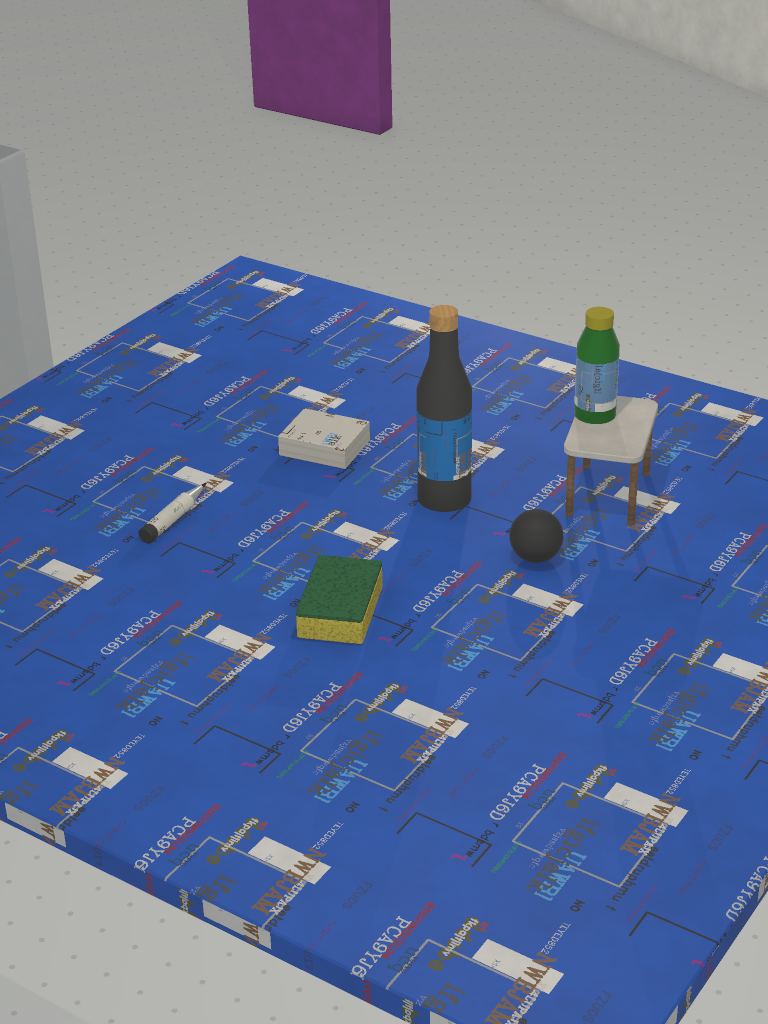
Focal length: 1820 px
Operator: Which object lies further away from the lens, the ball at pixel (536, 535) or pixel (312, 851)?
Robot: the ball at pixel (536, 535)
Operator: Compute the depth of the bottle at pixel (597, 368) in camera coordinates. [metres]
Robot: about 1.95 metres
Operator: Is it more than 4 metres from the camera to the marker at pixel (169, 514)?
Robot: no
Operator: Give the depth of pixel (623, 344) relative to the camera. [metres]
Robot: about 3.85 metres
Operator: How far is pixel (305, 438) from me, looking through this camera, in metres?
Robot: about 2.10 metres
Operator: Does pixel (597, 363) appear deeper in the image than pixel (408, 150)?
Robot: no
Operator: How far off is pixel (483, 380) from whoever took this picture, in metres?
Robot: about 2.26 metres
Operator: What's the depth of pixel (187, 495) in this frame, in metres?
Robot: about 2.02 metres
